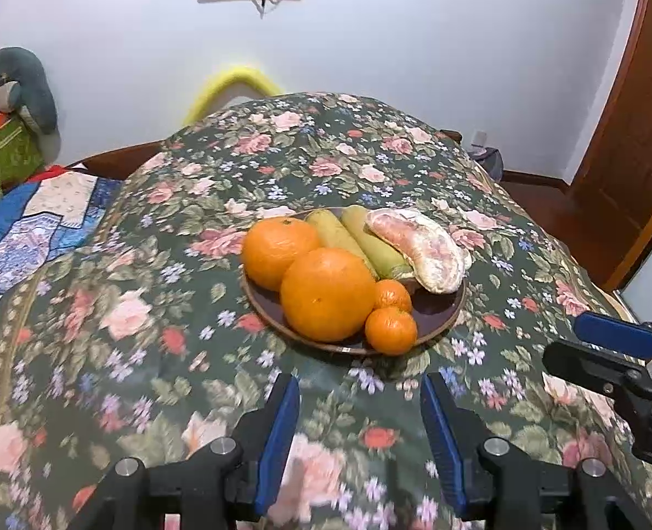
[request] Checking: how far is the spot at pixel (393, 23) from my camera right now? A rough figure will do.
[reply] 1.16 meters
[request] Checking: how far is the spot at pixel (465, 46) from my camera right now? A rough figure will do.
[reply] 1.26 meters
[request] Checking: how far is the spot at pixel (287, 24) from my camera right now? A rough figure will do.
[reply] 1.11 meters
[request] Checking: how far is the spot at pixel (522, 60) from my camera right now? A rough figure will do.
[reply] 1.31 meters
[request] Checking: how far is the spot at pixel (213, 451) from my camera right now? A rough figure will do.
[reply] 0.07 meters
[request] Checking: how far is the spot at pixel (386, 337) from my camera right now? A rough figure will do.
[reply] 0.20 meters
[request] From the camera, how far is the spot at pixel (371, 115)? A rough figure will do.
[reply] 0.62 meters
